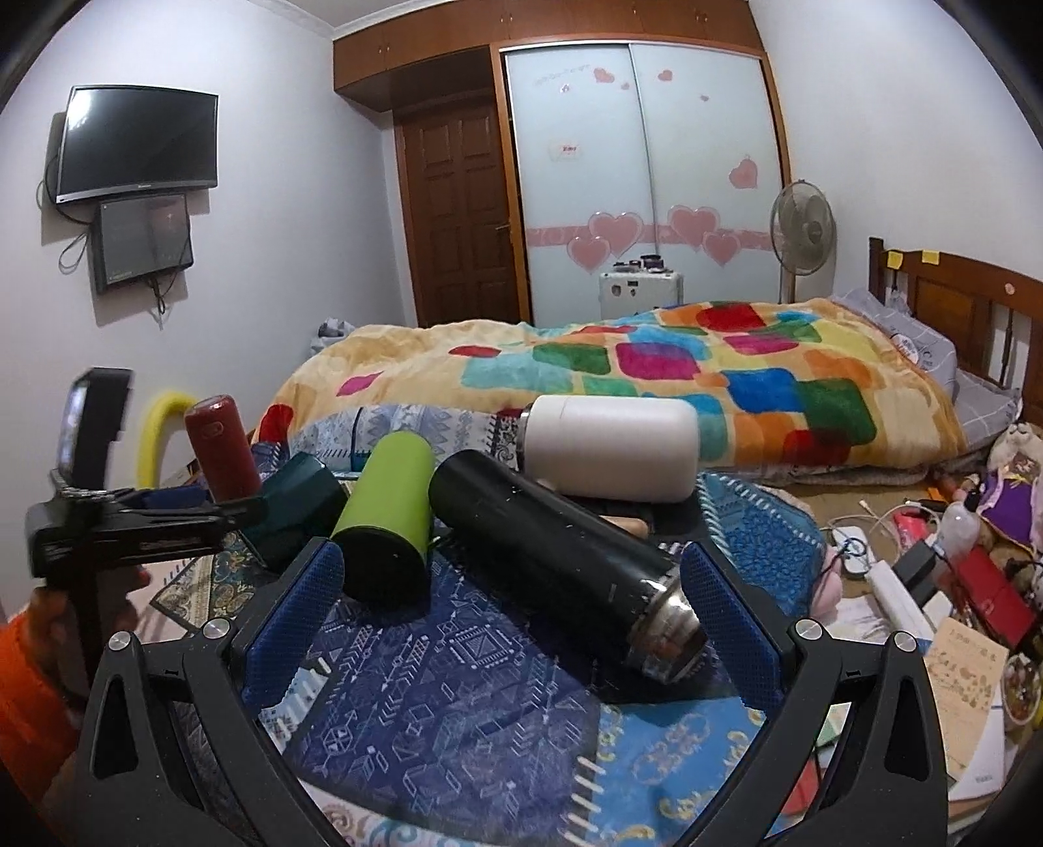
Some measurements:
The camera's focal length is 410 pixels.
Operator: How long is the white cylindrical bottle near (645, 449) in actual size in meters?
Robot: 0.133 metres
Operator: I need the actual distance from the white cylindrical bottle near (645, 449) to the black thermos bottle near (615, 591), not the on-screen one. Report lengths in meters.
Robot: 0.133 metres
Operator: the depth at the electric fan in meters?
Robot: 1.157 metres
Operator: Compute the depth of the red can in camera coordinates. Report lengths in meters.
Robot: 0.300 metres
